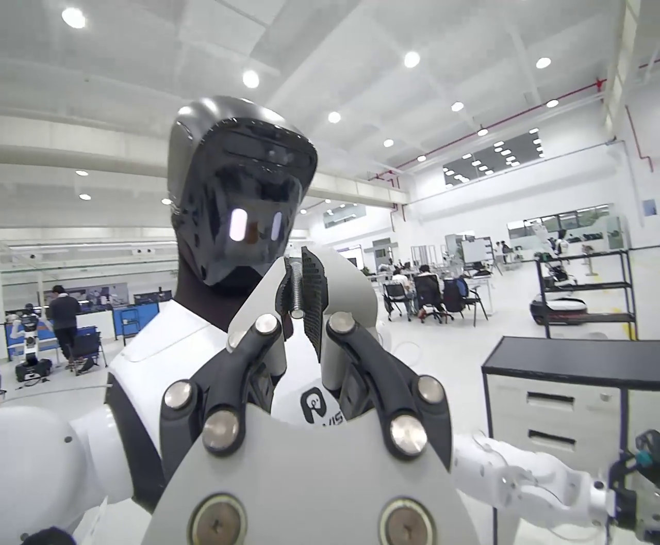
Which of point x=259, y=141 and point x=111, y=190 is at the front, depth-wise? Point x=259, y=141, it seems.
How far back from the lens is point x=443, y=23, in feet? Roughly is fine. Roughly 10 feet from the viewpoint.
Please tell me the depth of point x=72, y=268 as seen from the camera. [feet] Roughly is fine. The depth is 17 feet.
Distance of point x=167, y=336 from the lens, in feet? Roughly is fine. Roughly 1 foot.
Verify: point x=427, y=349 has smaller depth from the camera than point x=75, y=430. no
